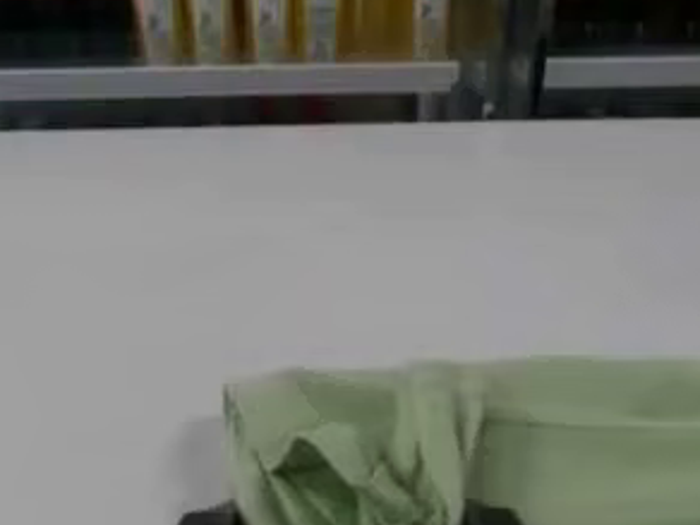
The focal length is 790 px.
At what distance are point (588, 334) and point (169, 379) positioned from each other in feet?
0.583

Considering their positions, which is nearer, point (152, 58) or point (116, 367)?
point (116, 367)

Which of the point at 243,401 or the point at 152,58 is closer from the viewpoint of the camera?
the point at 243,401

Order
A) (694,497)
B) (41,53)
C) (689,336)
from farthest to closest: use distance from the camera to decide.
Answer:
1. (41,53)
2. (689,336)
3. (694,497)

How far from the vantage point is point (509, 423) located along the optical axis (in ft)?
0.914

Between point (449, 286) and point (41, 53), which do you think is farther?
point (41, 53)

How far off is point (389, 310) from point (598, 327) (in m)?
0.091

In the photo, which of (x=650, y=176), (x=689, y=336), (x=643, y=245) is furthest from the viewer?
(x=650, y=176)

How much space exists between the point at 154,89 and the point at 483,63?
435mm

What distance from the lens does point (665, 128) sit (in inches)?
23.80

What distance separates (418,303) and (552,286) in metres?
0.068

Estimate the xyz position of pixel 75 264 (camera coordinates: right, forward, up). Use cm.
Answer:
(-13.7, 38.6, -0.1)

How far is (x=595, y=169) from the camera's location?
0.525 meters

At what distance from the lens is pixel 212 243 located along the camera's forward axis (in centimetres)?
41.3

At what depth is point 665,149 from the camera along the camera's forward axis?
1.841 feet

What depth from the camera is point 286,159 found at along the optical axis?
525 mm

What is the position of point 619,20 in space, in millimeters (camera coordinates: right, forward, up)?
(372, 1161, 333)

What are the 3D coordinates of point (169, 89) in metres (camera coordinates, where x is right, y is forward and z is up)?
(-0.246, 1.078, 0.230)

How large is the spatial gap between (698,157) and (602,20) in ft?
2.196

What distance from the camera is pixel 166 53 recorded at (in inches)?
42.47

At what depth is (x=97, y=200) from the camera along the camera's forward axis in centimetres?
46.1

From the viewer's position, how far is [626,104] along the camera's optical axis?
1.394 meters

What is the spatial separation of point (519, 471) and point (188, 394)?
4.87 inches
